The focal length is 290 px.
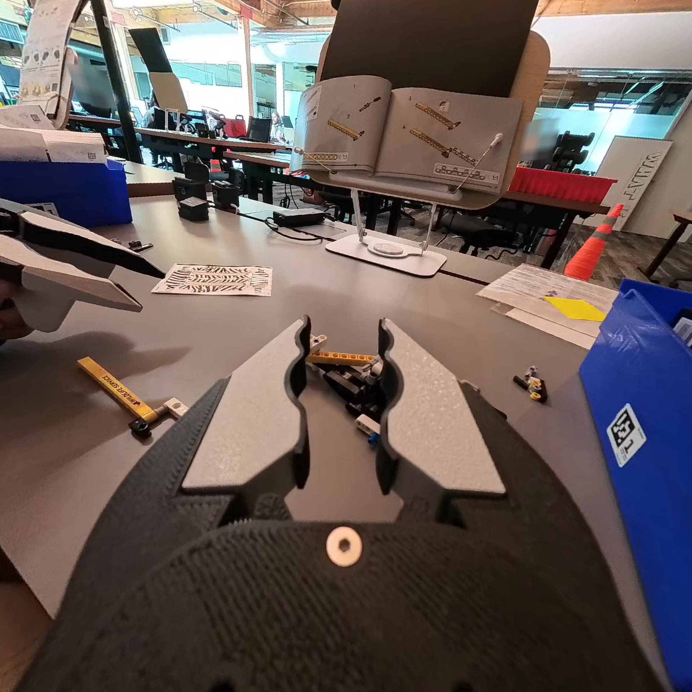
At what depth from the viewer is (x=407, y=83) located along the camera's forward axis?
0.43 meters

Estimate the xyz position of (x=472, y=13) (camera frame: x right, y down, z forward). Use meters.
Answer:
(0.178, -0.469, 0.409)

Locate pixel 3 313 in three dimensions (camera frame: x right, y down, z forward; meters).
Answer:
(-0.262, -0.025, 0.222)

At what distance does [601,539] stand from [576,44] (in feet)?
23.96

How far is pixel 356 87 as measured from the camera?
0.43 metres

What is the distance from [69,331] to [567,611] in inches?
15.30

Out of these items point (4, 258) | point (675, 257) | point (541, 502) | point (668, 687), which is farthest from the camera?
point (675, 257)

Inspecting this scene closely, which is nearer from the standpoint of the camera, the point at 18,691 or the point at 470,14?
the point at 18,691

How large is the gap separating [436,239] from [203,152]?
8.676 feet

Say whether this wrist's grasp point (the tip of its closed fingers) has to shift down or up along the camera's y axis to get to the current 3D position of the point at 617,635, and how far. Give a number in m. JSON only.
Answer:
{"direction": "down", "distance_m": 0.058}

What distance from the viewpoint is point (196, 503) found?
0.196 feet

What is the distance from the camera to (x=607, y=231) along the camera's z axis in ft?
7.79

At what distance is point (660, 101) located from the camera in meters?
4.85

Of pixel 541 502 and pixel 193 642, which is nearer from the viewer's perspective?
pixel 193 642

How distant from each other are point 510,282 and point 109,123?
4.79 m

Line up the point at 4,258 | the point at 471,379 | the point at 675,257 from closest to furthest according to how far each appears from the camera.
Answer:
the point at 4,258 < the point at 471,379 < the point at 675,257

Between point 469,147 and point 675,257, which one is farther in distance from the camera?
point 675,257

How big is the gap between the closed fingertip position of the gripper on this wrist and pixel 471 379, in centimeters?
19.2

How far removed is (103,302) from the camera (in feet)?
0.69

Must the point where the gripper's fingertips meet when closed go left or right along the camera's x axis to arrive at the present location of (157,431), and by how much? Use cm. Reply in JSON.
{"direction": "left", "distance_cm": 13.3}

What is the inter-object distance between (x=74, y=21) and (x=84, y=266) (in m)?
1.26

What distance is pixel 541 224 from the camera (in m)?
1.60

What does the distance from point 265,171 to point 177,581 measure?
2.70 metres

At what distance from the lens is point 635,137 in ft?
16.19

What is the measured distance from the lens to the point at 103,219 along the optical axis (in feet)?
1.77

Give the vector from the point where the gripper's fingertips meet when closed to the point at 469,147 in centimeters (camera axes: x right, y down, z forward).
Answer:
(17.8, -27.2, 26.6)

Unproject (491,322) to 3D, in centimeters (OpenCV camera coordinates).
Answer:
(20.2, -3.3, 40.1)
